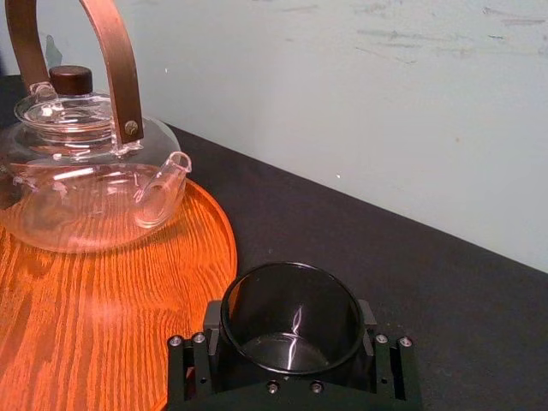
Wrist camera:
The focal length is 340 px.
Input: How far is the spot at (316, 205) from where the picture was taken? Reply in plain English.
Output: From where the picture was taken, the spot at (316, 205) is about 36.1 cm away.
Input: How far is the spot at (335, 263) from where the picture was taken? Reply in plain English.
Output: From where the picture was taken, the spot at (335, 263) is about 28.5 cm away.
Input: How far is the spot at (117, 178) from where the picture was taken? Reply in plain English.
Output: From where the picture was taken, the spot at (117, 178) is about 23.7 cm away.
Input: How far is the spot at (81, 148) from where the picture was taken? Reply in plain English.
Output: From where the picture was taken, the spot at (81, 148) is about 23.3 cm away.
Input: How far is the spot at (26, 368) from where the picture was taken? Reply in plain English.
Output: From where the picture was taken, the spot at (26, 368) is about 18.4 cm away.
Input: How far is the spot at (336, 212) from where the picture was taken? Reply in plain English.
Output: From where the picture was taken, the spot at (336, 212) is about 35.3 cm away.
